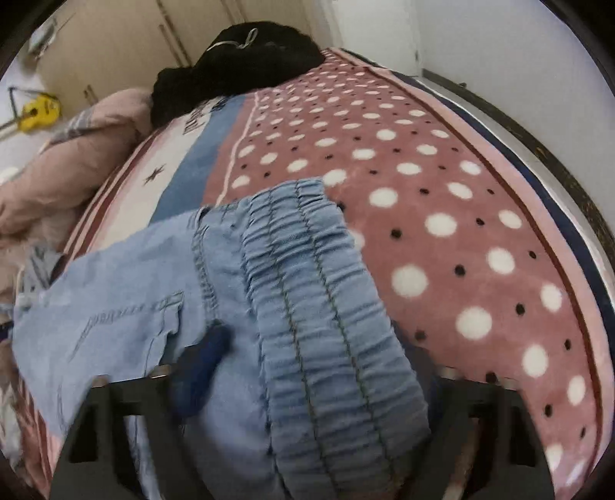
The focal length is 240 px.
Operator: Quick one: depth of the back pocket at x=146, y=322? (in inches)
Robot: about 5.0 inches
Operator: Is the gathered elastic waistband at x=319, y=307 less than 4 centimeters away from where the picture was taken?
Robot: no
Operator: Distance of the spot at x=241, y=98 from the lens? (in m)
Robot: about 0.429 meters
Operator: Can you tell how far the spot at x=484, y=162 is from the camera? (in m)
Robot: about 0.142 meters
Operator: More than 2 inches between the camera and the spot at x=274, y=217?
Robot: yes
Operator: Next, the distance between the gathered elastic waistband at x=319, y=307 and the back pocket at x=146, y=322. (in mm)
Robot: about 115 millimeters
